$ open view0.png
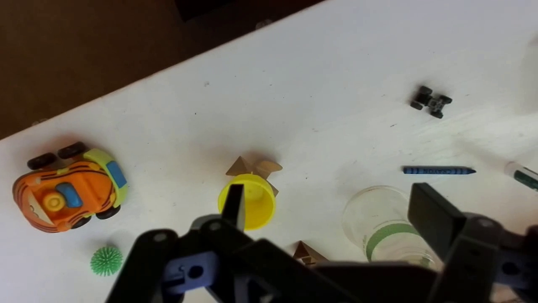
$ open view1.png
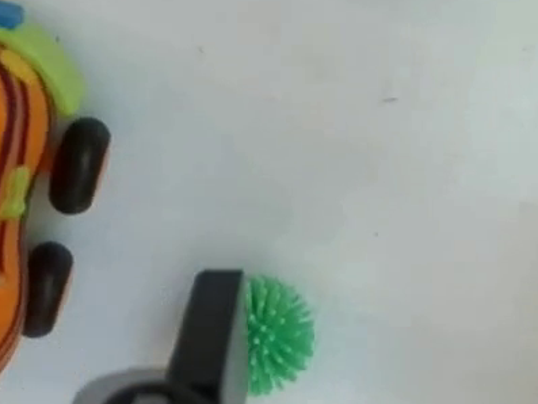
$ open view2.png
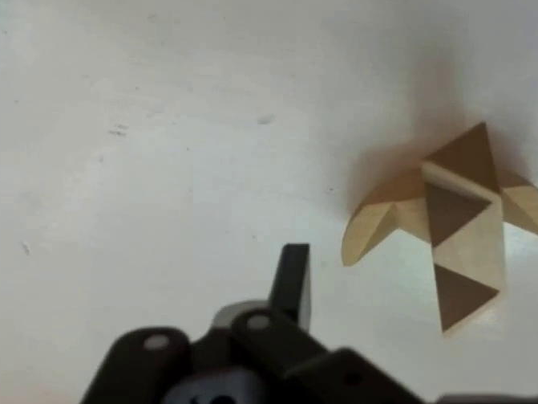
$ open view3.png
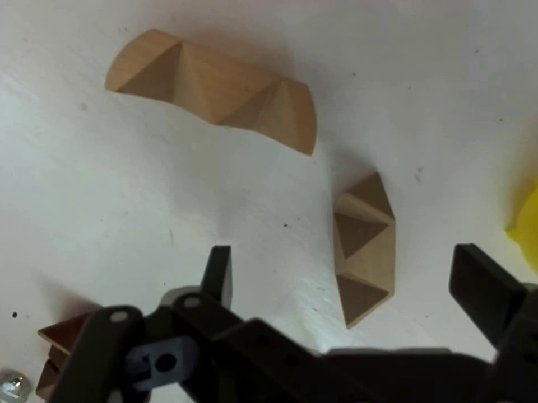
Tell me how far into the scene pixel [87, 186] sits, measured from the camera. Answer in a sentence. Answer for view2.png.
The camera is 22.3 cm from pixel [87, 186].

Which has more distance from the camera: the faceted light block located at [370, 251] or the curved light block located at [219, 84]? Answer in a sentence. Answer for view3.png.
The faceted light block is the more distant one.

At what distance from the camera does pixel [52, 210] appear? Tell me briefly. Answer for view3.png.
Roughly 16.8 cm from the viewpoint.

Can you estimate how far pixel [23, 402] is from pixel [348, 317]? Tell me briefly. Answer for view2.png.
About 15.7 cm, straight-line.

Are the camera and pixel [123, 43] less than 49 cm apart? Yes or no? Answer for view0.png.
no

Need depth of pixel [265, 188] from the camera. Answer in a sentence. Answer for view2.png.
The depth is 21.3 cm.

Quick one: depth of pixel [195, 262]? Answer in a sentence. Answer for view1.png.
I'd say 32.5 cm.

